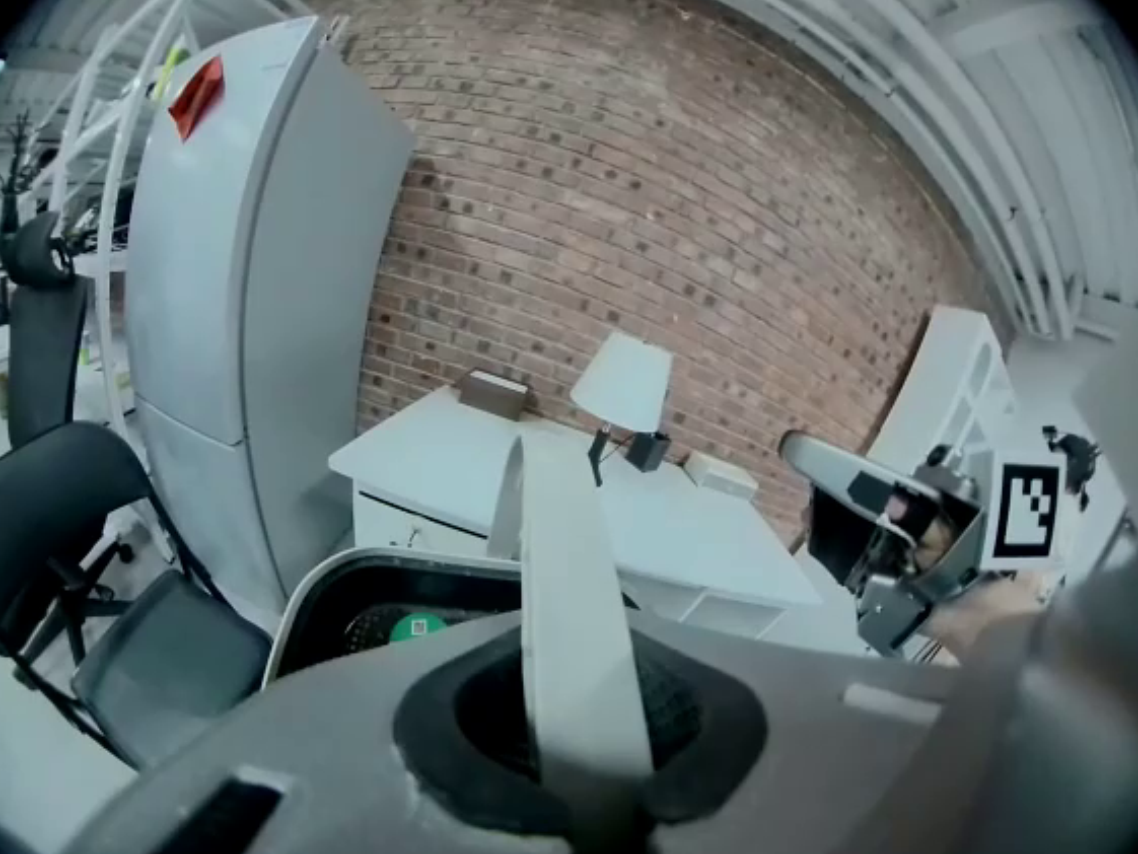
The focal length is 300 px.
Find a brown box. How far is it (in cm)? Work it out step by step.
Pixel: (489, 392)
Edge pixels: (460, 382), (523, 404)
Size in pixels = sqrt((523 - 460)^2 + (404 - 382)^2) = 67 px
Physical size ≈ 20.9 cm
Distance from the camera = focal length * physical size / size in pixels = 300 * 20.9 / 67 = 93.6 cm
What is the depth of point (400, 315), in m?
0.92
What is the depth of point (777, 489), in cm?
123.5
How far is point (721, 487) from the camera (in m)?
1.03
